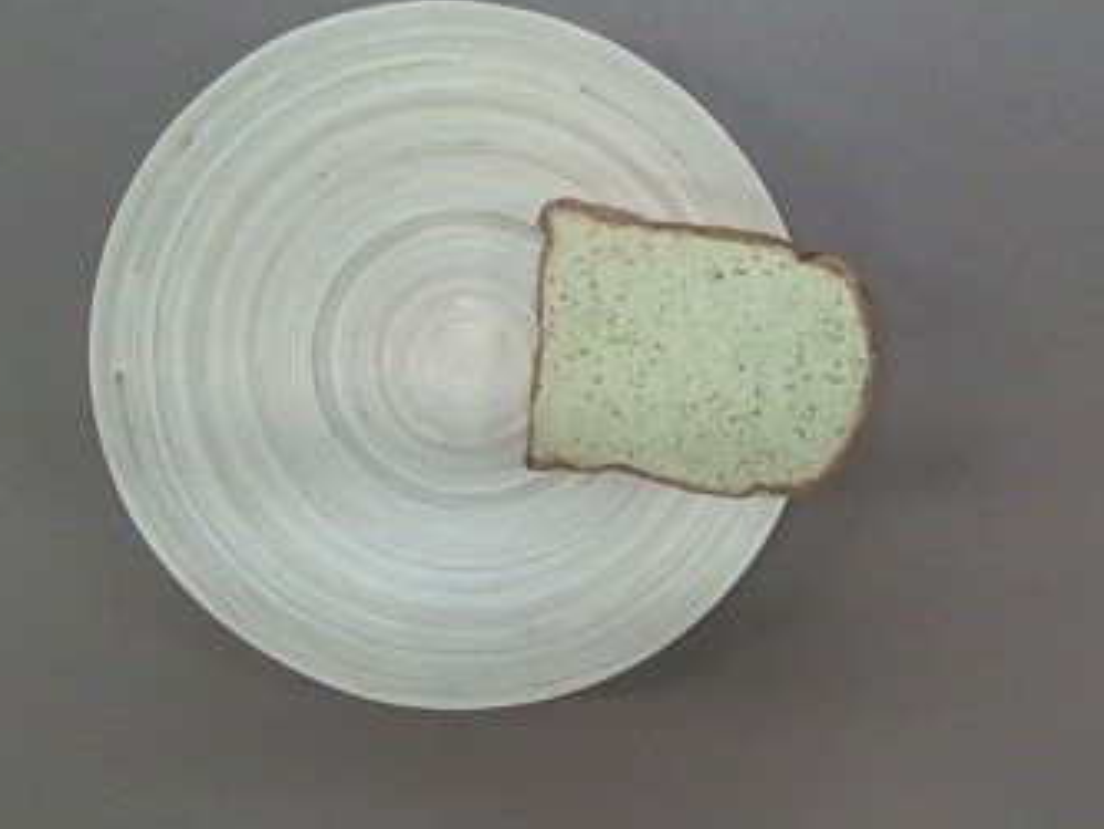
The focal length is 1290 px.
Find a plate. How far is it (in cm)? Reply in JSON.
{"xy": [260, 412], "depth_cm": 55.4}
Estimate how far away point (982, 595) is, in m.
0.61
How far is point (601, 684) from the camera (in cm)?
61.0
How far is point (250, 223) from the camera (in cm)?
53.1
